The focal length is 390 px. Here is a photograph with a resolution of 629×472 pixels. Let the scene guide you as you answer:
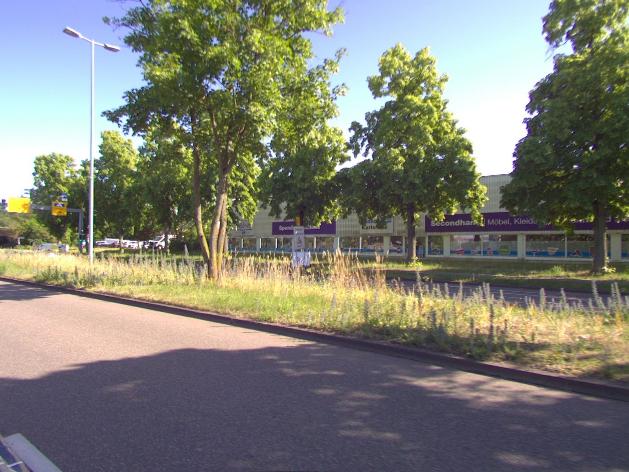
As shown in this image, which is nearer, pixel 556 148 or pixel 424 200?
pixel 556 148

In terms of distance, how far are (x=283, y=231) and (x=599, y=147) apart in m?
30.8

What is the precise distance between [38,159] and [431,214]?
204ft

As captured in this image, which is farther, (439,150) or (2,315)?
(439,150)

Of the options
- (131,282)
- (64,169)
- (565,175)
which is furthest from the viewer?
(64,169)

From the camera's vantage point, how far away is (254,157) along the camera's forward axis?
12.8m

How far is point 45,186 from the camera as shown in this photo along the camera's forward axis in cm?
6302

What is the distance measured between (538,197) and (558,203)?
3.54ft

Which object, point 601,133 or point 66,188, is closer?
point 601,133

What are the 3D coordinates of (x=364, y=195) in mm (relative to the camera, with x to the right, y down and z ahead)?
(3287, -2577, 26042)

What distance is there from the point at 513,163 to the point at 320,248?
963 inches

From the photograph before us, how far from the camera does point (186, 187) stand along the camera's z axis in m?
42.4

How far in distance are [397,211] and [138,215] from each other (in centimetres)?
2899

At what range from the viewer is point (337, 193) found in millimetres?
30748

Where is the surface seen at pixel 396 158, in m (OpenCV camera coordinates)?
(4.84, -4.46, 23.55)

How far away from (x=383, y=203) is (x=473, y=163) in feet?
22.5

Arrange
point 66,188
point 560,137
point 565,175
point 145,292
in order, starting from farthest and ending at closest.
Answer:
point 66,188 → point 565,175 → point 560,137 → point 145,292

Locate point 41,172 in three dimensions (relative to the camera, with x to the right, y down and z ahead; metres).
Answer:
(-43.26, -9.74, 59.94)

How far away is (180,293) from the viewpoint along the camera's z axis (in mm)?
9636

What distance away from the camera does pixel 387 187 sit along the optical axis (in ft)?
78.7

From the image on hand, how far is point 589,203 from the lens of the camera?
743 inches

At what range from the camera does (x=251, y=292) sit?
9.31m

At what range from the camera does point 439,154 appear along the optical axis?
25573 millimetres
